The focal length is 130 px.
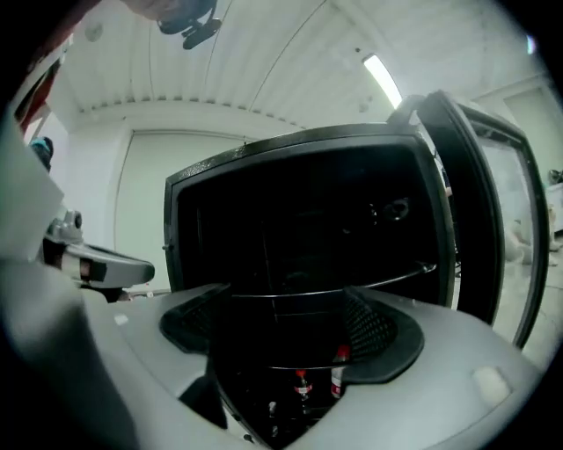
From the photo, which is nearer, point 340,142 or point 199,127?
point 340,142

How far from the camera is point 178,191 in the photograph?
0.157m

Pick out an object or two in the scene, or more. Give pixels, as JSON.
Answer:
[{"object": "shelf", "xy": [387, 279]}]

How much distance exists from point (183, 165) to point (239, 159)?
1.906 meters

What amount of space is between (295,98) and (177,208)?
235.2 cm

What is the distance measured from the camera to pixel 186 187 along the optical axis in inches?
6.10

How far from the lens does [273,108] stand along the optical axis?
5.633 feet

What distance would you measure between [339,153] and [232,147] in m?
2.140

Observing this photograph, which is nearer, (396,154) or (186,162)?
(396,154)

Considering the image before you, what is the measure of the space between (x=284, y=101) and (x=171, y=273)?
241.2cm

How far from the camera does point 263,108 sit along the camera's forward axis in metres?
1.690

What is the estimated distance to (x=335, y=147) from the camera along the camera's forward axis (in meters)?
0.124

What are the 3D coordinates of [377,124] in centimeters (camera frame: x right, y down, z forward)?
(11.3, -11.6, 11.7)

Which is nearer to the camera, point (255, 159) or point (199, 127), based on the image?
point (255, 159)

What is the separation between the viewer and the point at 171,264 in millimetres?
148

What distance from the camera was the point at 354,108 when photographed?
1.737 meters

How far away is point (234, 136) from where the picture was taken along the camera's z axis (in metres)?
1.801

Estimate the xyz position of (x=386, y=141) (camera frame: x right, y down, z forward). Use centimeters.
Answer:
(11.7, -9.2, 11.4)
